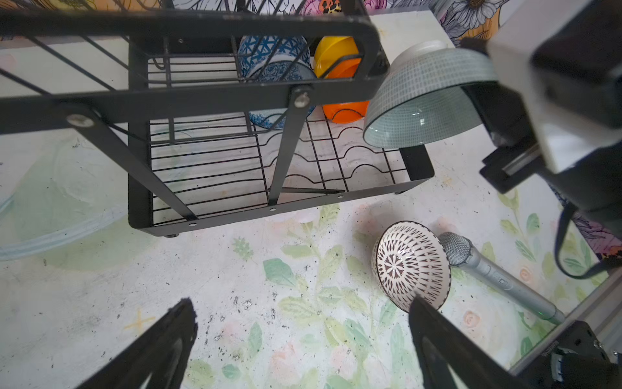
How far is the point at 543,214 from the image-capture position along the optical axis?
1.481 ft

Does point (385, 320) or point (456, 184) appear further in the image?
point (456, 184)

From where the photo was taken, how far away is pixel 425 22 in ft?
1.91

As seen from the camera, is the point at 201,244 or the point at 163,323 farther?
the point at 201,244

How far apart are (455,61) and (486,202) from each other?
40.0 centimetres

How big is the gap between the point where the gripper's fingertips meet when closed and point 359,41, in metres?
0.11

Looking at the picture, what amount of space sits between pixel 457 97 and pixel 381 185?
0.663ft

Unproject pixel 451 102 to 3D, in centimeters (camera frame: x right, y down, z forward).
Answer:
(14.3, -7.7, 21.0)

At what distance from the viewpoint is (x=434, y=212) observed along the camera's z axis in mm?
398

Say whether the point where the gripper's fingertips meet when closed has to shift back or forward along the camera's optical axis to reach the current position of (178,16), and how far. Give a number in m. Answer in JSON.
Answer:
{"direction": "back", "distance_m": 0.024}

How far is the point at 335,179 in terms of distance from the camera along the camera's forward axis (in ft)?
1.21

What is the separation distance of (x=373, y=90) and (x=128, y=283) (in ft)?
1.11

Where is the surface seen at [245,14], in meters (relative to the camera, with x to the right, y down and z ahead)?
(-0.020, -0.056, 0.076)

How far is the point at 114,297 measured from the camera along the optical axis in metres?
0.27

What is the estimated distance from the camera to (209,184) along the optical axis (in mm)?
328

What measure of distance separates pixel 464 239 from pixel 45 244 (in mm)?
575

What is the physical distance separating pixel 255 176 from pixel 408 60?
9.85 inches

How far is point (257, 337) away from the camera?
0.927 ft

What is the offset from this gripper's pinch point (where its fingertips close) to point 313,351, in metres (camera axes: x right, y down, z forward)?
(0.015, 0.153, 0.197)

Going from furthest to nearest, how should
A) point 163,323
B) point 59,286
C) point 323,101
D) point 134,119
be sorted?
point 59,286, point 323,101, point 134,119, point 163,323

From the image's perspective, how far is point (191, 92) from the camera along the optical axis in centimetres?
9.7

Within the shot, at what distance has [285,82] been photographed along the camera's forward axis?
107 mm

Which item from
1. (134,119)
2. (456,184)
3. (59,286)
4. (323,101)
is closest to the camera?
(134,119)

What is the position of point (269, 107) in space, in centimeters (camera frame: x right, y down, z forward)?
(-1.8, -4.0, 11.7)

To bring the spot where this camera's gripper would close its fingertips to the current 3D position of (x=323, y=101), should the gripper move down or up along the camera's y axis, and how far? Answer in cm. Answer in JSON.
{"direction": "up", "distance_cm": 9.6}

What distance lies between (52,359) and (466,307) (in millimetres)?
550
